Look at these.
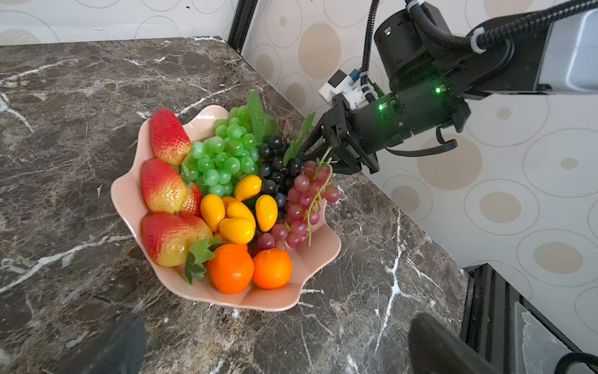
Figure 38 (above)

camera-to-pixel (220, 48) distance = 589 millimeters
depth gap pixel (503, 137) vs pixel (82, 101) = 137 millimeters
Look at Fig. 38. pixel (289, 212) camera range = 320 millimeters
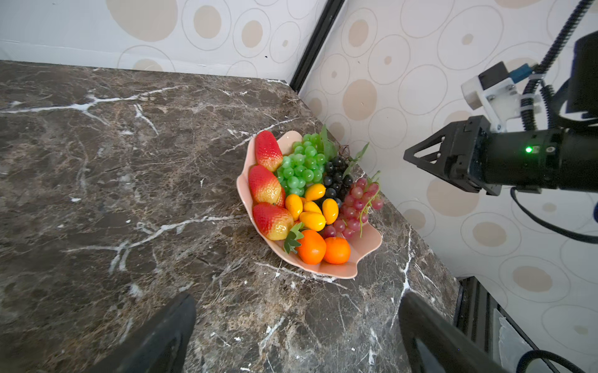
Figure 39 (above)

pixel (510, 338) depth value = 451 millimeters
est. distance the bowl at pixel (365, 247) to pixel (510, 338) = 433 millimeters
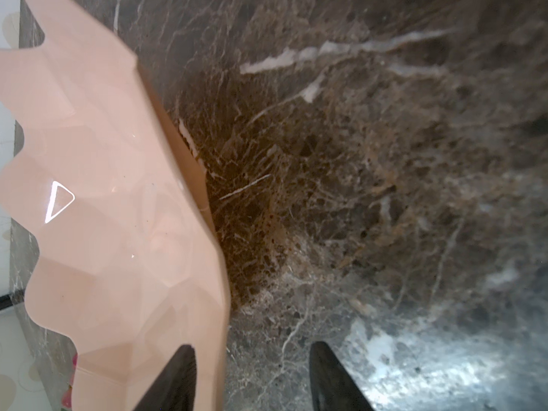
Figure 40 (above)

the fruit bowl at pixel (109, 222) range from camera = 179 millimeters
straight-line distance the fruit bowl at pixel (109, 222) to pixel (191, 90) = 109 millimeters
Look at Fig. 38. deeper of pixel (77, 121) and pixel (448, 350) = pixel (77, 121)
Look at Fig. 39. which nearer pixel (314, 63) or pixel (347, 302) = pixel (347, 302)
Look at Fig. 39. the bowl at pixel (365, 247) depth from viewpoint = 328 millimeters
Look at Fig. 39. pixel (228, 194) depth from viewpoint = 333 millimeters
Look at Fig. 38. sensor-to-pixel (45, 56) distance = 355 millimeters
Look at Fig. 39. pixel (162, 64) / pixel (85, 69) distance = 124 millimeters
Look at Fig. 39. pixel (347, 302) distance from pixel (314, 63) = 634 millimeters
